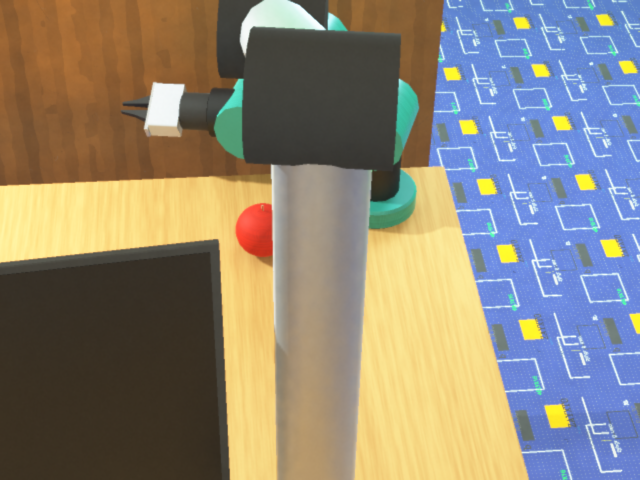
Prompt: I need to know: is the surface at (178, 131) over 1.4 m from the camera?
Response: Yep.

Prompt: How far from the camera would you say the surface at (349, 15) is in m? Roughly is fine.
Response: The camera is 2.1 m from the surface at (349, 15).

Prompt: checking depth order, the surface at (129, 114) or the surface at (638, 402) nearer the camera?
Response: The surface at (129, 114) is nearer.

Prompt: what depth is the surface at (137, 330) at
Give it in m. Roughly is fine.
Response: Roughly 1.2 m from the viewpoint.

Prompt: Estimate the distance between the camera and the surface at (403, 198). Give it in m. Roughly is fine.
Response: The camera is 2.0 m from the surface at (403, 198).

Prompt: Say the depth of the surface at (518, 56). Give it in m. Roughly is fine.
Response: Roughly 3.9 m.

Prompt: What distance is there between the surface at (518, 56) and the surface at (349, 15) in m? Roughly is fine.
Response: Roughly 1.9 m.

